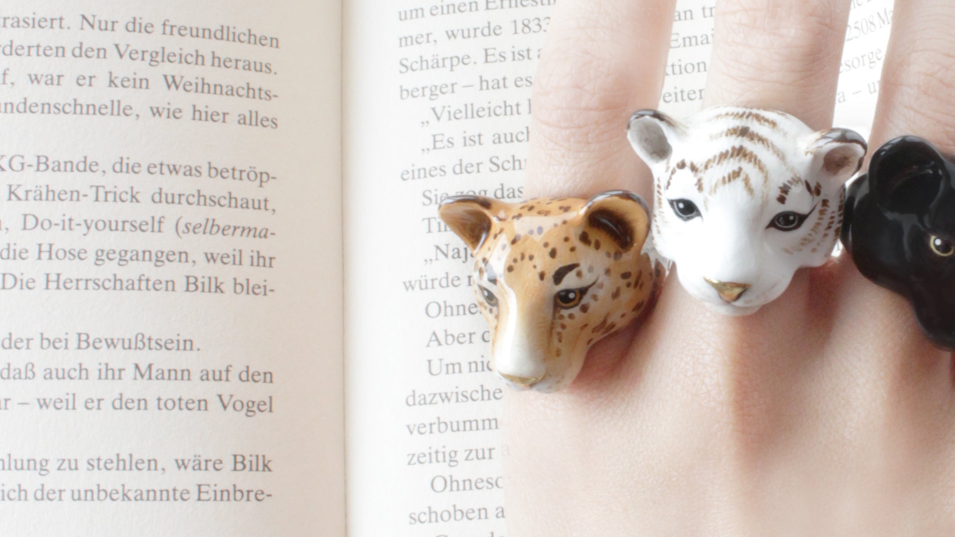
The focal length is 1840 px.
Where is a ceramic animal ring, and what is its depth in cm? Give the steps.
Position in the image: (743, 197)
Opposite edges: (639, 158), (840, 215)
Apparent size = sqrt((840 - 639)**2 + (215 - 158)**2) = 209 px
True size ~ 2.9 cm
Depth = focal length * true size / apparent size = 1840 * 2.9 / 209 = 25.5 cm
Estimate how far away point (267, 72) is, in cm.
34.1
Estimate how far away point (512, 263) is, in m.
0.26
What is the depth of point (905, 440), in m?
0.27
